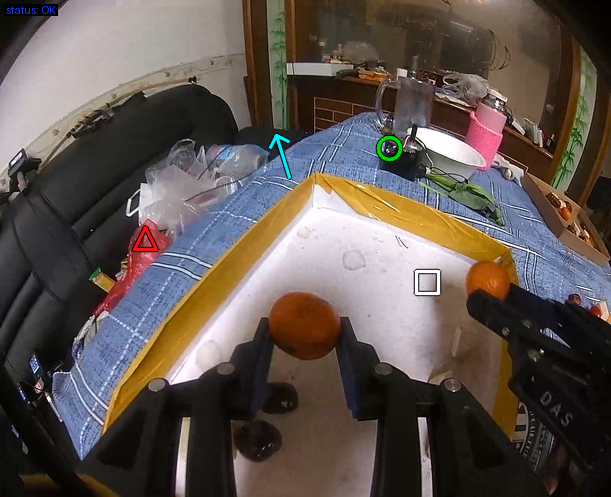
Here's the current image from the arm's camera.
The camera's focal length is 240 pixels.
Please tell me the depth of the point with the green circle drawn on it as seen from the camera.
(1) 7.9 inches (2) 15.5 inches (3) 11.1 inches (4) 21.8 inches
3
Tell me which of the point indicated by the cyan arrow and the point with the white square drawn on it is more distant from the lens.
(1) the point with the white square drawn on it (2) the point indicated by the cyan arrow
2
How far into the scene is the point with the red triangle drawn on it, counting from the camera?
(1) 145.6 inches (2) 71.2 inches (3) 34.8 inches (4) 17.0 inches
4
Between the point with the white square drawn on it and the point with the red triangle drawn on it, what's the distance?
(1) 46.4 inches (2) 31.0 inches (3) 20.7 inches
3
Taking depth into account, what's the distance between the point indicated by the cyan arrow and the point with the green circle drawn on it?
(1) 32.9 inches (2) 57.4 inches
1
